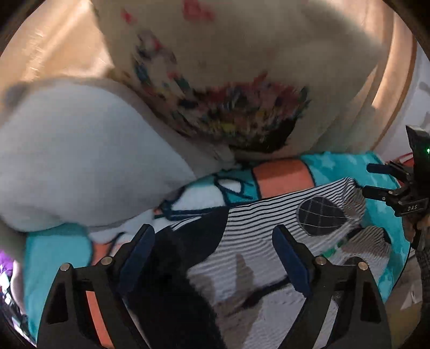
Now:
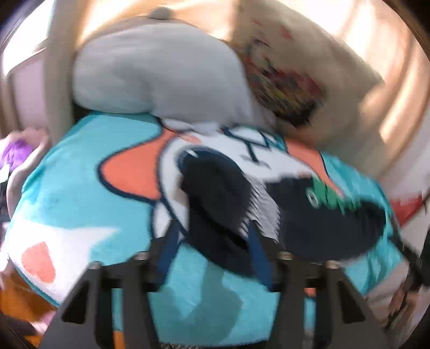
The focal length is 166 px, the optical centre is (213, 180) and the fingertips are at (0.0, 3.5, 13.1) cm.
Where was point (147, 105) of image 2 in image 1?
[61, 221]
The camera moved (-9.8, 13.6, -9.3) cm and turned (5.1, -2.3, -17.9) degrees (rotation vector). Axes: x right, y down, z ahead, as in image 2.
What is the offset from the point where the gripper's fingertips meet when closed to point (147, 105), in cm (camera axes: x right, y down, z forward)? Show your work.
Match in image 1: (61, 221)
Lens distortion: too large to triangulate
Estimated depth ~ 26.1 cm
Right of the camera ~ -11.9 cm
Down from the camera ~ -13.6 cm
From the fingertips = (right, down, depth) - fingertips = (-11.9, -13.6, 26.1) - (0.0, 3.5, 13.1) = (-11.9, -17.1, 13.0) cm
Would the fingertips close on that exact spot? no
